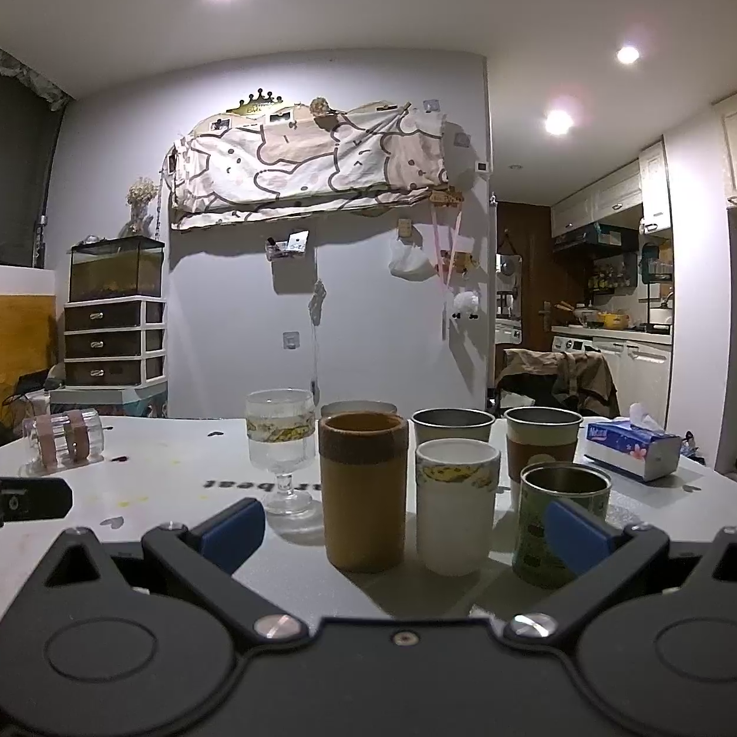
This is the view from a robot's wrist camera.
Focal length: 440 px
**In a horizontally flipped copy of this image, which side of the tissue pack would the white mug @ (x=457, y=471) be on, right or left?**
right

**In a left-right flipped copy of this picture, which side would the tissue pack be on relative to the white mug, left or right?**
left

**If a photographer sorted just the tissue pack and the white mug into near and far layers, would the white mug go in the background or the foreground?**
the foreground

